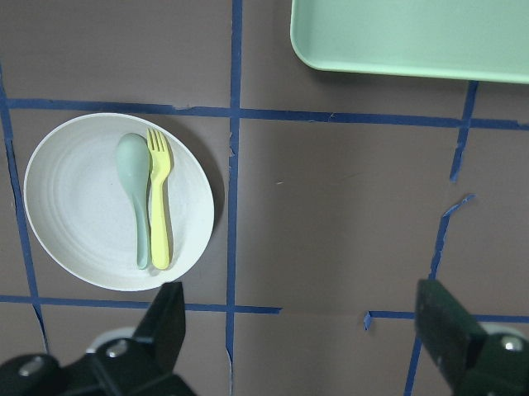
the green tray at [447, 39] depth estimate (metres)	0.376
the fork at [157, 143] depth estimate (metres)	0.402
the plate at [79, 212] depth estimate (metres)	0.437
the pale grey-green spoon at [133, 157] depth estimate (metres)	0.401
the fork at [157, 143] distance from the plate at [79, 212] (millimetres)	127
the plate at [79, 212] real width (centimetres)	20.0
